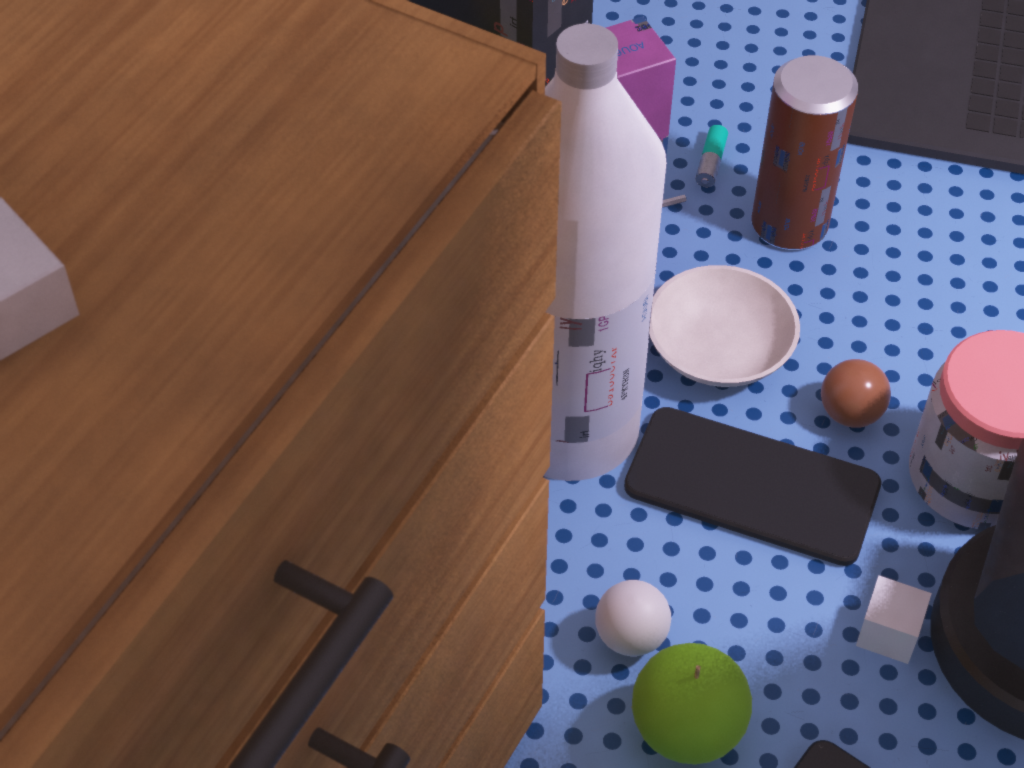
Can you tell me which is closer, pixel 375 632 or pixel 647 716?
pixel 375 632

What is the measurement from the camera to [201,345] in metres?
0.518

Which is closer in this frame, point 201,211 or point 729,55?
point 201,211

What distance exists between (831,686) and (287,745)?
532 mm

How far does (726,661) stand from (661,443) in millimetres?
183

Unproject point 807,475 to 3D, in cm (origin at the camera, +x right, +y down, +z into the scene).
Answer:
(18.0, 5.6, 104.9)

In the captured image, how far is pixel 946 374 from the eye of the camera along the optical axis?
0.985 metres

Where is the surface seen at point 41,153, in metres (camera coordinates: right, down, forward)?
(-0.155, -0.076, 0.568)

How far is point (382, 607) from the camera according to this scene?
531 mm

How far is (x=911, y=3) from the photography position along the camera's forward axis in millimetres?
1312

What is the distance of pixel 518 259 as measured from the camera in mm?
622

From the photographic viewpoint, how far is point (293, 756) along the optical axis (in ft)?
2.037

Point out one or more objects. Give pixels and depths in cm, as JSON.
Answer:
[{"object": "bottle", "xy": [601, 257], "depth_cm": 89.6}, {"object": "can", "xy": [803, 151], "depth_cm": 109.5}]

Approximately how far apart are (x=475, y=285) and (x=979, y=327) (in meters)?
0.626

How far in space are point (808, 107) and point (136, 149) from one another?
23.40 inches

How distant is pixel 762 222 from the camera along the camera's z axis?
3.816ft

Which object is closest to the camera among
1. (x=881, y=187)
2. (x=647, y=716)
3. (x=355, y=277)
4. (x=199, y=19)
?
(x=355, y=277)

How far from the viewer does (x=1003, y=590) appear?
0.872 m
